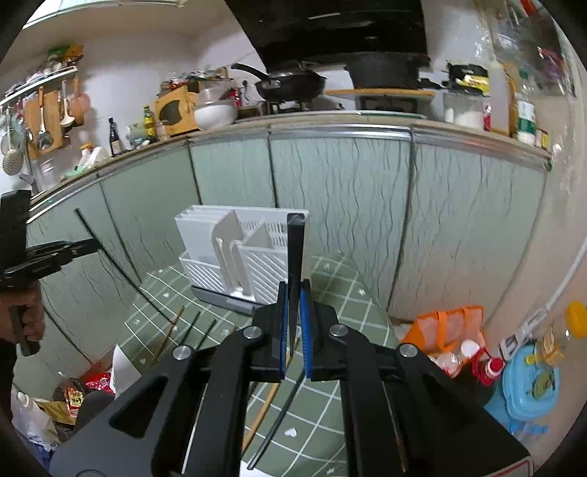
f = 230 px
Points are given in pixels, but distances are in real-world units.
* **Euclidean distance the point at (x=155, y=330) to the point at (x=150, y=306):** 0.08 m
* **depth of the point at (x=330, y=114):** 0.60 m
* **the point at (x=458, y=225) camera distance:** 0.50 m
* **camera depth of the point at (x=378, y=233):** 0.66 m
